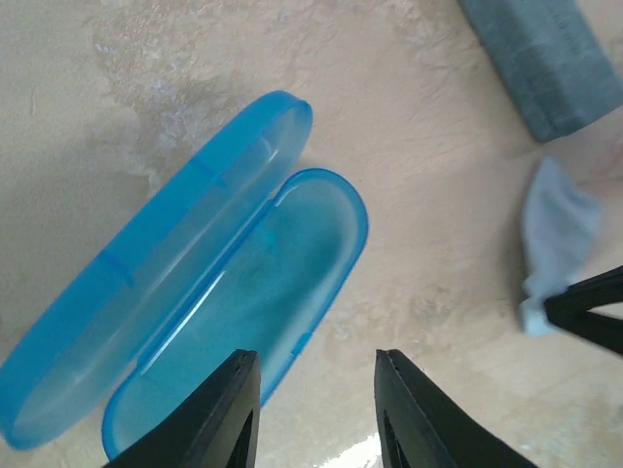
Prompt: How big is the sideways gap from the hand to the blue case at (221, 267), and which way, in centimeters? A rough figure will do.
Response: left by 5 centimeters

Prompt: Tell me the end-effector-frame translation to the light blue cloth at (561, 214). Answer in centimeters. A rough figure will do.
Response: right by 18 centimeters, down by 3 centimeters and forward by 18 centimeters

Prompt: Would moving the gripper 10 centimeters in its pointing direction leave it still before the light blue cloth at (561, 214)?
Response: yes

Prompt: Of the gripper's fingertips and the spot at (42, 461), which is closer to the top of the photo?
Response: the gripper's fingertips

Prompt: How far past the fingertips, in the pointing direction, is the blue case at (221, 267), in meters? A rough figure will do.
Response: 0.09 meters

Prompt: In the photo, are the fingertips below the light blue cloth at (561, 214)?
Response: yes

